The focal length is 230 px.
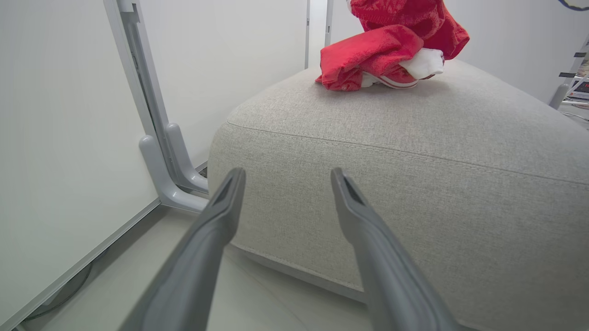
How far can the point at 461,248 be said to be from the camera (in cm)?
23.6

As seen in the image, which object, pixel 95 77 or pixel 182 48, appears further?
pixel 182 48

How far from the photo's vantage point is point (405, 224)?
9.87 inches

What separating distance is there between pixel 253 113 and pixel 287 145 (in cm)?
8.7

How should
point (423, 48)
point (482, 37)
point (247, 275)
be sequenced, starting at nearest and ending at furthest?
point (423, 48), point (247, 275), point (482, 37)

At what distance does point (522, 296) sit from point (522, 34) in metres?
1.294

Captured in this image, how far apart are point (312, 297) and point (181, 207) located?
375 mm

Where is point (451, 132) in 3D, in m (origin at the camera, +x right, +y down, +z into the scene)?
(0.177, -0.028, 0.250)

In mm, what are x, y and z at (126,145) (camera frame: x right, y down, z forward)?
(-357, -25, 466)

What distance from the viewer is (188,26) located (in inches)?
22.21

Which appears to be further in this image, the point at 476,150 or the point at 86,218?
the point at 86,218

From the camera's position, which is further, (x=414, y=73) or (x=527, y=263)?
(x=414, y=73)

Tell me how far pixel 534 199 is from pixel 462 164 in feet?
0.233

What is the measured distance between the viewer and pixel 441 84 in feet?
1.172

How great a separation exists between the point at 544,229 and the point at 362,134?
0.649 feet

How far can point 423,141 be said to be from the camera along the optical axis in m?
0.249

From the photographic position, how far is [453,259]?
0.243 metres

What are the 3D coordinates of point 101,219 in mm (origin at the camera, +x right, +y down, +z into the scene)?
(-394, 128, 438)

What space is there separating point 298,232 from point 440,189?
18.4 cm

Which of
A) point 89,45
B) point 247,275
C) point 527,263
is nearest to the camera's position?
point 527,263

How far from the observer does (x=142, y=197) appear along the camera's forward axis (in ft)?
1.720

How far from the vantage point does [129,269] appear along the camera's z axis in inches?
18.63

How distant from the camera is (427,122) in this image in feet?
0.873
